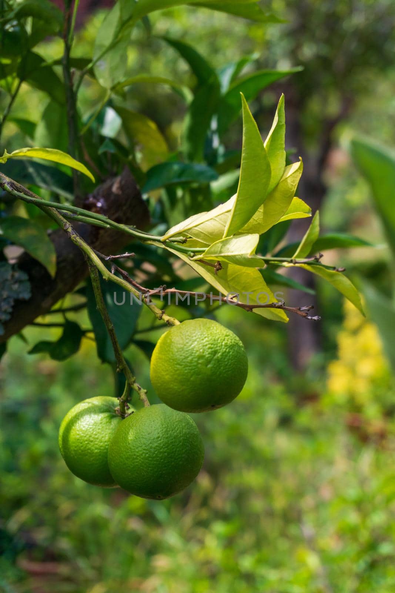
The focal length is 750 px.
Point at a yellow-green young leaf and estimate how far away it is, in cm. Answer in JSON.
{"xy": [249, 175], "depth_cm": 48.6}
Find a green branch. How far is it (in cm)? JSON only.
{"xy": [116, 345], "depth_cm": 51.9}
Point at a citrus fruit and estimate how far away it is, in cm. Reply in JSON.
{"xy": [199, 366], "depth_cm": 51.2}
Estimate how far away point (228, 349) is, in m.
0.522
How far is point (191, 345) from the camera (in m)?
0.516
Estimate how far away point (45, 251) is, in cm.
64.7
